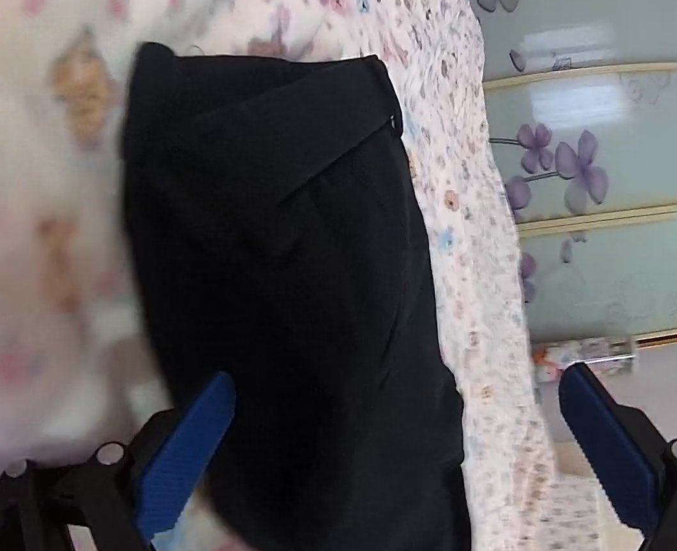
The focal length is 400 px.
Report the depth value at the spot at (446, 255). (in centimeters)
The camera is 50.0 centimeters from the spot at (446, 255).
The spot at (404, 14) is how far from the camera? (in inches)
That's 15.4 inches.
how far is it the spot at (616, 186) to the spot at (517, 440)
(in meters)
1.590 meters or so.
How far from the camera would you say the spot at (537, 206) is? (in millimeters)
The depth is 2034 millimeters.
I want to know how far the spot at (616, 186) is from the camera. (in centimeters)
Close to 177.7 centimeters.
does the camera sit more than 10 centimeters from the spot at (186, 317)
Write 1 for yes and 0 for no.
1
